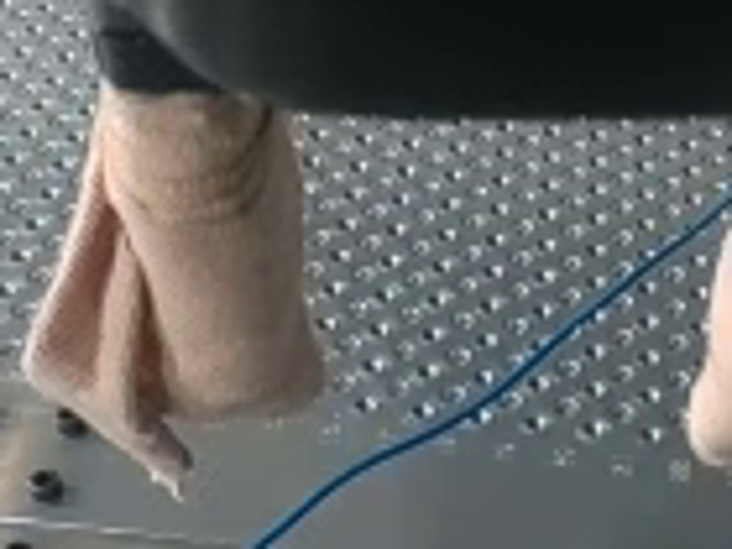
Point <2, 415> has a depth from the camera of 55 centimetres.
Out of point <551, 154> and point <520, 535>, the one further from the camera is point <551, 154>.
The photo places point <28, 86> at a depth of 71 centimetres.
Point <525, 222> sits 64 centimetres from the camera.
